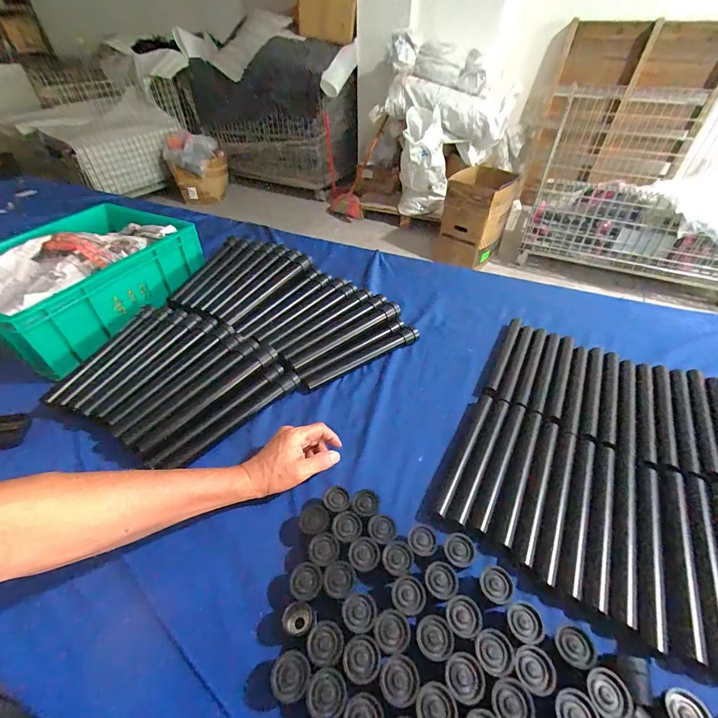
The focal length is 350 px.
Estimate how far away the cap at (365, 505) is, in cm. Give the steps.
Endpoints: (365, 489), (365, 517)
Real size ≈ 3.7 cm
Size in the image = 517 − 489 = 28 px
Distance from the camera = focal length × real size / size in the image = 350 × 3.7 / 28 = 46.2 cm
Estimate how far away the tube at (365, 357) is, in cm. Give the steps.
Endpoints: (305, 389), (417, 330)
Real size ≈ 24.0 cm
Size in the image = √((417 − 305)² + (389 − 330)²) = 127 px
Distance from the camera = focal length × real size / size in the image = 350 × 24.0 / 127 = 66.1 cm
